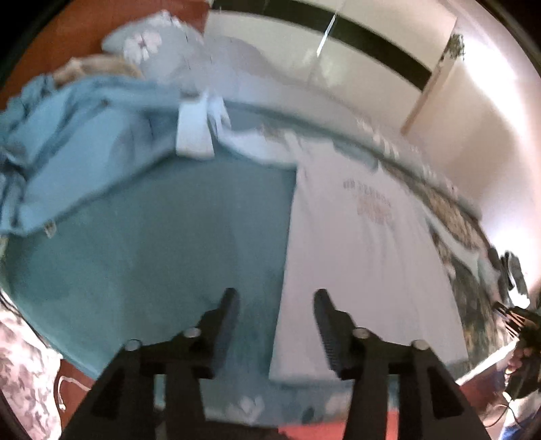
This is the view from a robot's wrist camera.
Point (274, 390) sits 0.130m from the camera.
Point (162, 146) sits 0.247m from the camera.
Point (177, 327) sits 0.142m from the camera.
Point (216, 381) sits 0.124m from the camera.
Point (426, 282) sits 0.261m from the camera.
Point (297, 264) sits 0.215m from the camera.
